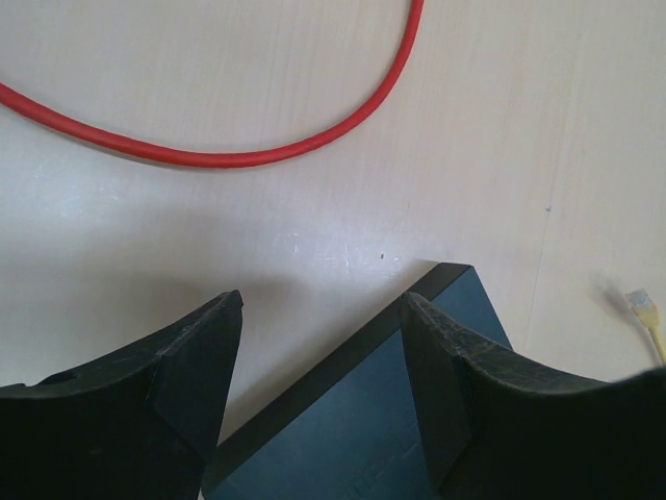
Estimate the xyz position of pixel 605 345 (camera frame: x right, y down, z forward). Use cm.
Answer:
(19.5, 6.5, 29.3)

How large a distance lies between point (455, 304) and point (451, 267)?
0.02m

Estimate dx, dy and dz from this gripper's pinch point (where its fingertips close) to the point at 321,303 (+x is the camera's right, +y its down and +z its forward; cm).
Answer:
(-0.1, 0.7, 4.9)

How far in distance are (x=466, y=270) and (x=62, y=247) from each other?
0.581 feet

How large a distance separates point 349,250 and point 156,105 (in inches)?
4.18

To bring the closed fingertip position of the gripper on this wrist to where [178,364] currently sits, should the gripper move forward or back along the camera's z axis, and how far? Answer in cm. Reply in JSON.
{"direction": "back", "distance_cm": 5.6}

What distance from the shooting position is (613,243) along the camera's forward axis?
0.29 meters

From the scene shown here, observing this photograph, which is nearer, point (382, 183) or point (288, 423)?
point (288, 423)

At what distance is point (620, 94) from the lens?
289 millimetres

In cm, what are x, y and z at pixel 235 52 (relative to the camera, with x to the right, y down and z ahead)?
(-4.4, -8.9, 17.7)

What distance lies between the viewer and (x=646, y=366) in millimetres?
315

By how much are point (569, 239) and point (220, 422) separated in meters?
0.25

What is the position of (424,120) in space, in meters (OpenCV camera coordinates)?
(0.048, -0.073, 0.219)

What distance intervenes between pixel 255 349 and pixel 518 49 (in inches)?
9.17

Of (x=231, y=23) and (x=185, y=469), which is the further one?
(x=231, y=23)

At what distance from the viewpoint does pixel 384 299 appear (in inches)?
8.40

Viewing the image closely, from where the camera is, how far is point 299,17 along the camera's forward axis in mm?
188

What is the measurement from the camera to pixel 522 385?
0.07 metres

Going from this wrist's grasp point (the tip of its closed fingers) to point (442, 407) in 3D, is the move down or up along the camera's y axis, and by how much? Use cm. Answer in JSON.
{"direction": "down", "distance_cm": 1.9}

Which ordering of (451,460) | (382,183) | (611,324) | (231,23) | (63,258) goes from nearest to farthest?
(451,460) < (63,258) < (231,23) < (382,183) < (611,324)

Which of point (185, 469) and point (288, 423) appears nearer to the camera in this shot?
point (185, 469)

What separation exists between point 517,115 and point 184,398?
0.798 ft

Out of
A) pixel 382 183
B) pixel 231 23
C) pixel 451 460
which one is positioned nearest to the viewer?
pixel 451 460

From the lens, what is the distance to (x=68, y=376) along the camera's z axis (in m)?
0.08

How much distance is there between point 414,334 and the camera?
0.422ft

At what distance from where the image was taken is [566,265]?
27.2 centimetres

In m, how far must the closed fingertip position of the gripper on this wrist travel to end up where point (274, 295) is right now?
0.04
